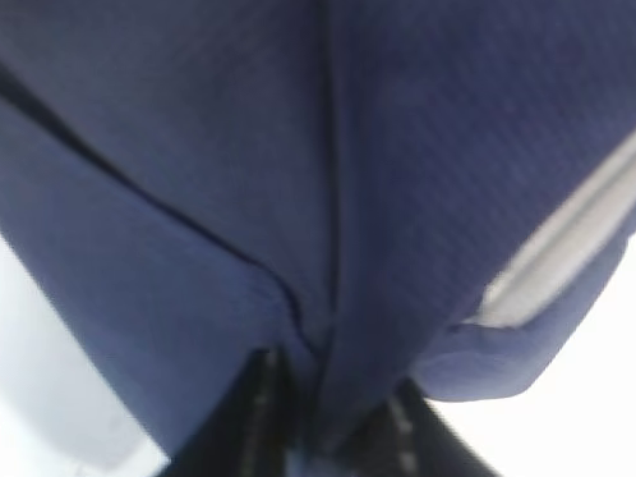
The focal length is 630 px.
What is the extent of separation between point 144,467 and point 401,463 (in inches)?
7.96

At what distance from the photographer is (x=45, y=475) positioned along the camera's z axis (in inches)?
9.55

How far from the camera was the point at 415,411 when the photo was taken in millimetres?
93

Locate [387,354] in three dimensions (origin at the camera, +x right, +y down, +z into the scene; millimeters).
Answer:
(11, 19, 102)

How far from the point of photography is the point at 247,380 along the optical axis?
0.102 metres

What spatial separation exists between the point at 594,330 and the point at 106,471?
0.845ft

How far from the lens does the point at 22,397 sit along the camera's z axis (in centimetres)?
24.9

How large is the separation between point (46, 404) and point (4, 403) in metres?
0.015

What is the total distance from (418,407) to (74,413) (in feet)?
0.656

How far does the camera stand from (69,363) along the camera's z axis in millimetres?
259

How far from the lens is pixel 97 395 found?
25.8 cm

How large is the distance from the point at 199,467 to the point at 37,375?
0.665 ft

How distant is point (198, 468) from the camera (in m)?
0.078

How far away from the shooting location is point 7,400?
0.247m

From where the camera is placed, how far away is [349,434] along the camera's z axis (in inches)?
4.14

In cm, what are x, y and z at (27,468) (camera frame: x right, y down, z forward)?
(-11.1, 8.8, 24.2)

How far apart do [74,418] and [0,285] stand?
0.207 feet

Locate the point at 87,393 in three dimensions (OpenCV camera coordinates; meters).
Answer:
(-0.094, 0.063, 0.257)
